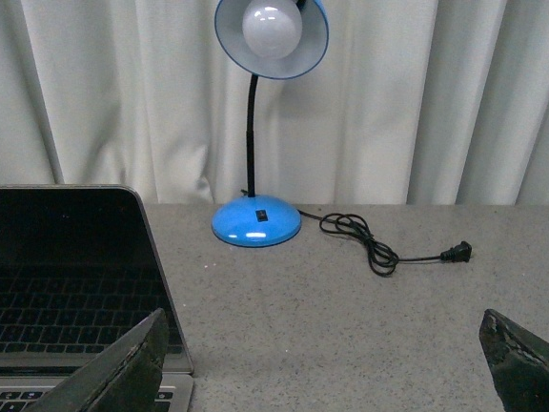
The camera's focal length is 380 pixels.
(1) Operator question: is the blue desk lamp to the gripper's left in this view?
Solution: yes
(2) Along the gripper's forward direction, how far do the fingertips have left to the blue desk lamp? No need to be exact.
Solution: around 33 cm
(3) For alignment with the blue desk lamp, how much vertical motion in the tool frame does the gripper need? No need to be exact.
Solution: 5 cm up
